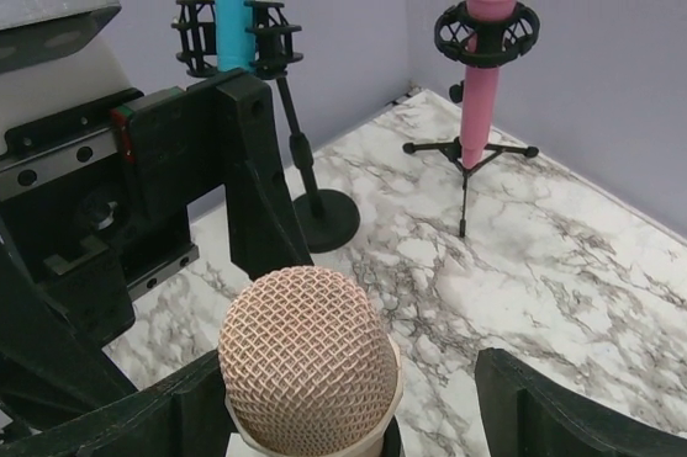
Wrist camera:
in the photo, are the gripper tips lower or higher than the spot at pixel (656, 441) Higher.
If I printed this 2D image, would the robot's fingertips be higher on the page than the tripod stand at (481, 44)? Nope.
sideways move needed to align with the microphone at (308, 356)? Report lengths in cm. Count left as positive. 1.0
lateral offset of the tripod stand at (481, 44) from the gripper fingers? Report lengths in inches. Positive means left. -4.1
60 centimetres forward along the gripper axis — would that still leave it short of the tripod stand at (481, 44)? Nope.
